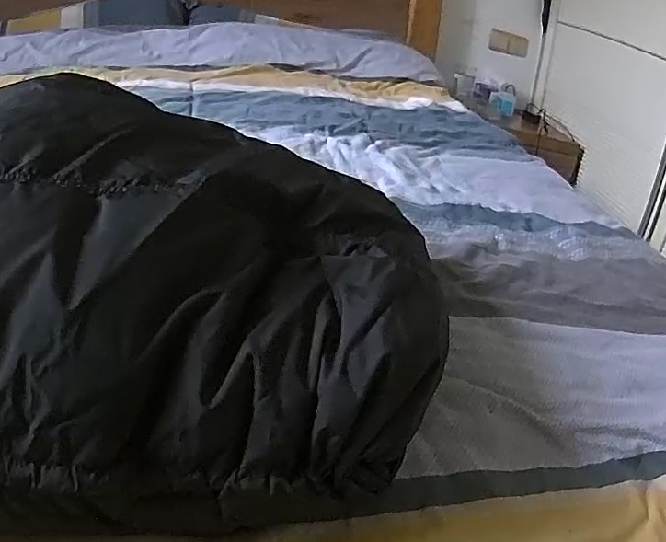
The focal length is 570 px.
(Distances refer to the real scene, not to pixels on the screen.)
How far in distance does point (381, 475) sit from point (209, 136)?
10.35 inches

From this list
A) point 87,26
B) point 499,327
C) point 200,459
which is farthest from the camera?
point 87,26

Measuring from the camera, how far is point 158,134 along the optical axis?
37.0 cm

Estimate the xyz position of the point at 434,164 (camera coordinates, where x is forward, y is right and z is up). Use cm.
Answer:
(92.4, 17.2, 17.8)

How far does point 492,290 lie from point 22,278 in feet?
1.43

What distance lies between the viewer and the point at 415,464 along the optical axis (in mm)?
342

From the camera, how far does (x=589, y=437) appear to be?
39.7cm

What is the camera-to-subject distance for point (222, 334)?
0.845 ft

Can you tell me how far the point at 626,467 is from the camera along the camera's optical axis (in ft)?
1.24

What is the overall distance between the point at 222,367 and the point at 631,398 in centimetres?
38.3

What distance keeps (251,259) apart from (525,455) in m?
0.23

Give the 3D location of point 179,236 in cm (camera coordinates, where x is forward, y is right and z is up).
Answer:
(27.9, -7.6, 1.8)

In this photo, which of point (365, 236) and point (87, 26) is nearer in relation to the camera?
point (365, 236)

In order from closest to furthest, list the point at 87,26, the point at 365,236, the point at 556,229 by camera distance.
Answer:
1. the point at 365,236
2. the point at 556,229
3. the point at 87,26

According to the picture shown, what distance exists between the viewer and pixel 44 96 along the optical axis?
1.159 feet

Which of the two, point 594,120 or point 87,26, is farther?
point 594,120

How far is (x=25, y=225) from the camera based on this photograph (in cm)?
25.3

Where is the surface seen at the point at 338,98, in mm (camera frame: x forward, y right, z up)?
(1253, 26, 391)

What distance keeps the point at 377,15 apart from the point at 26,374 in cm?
188.4

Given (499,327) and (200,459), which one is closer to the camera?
(200,459)

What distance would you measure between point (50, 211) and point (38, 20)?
1.63 meters

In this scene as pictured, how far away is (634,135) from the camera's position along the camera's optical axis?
1612 millimetres

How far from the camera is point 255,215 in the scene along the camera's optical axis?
12.99 inches
